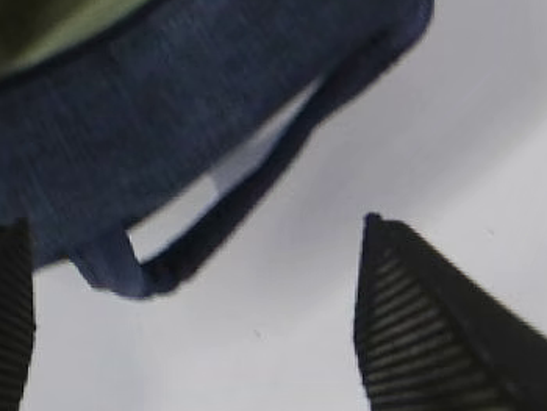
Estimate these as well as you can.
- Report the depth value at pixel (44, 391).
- Approximately 33.1 cm.
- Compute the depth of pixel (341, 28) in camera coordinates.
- Depth: 20.8 cm.
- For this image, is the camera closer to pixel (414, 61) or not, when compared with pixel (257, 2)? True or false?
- False
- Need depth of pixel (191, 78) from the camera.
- 18.9 cm or so.
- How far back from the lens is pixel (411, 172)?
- Roughly 32.8 cm.
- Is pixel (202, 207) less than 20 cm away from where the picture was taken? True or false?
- False
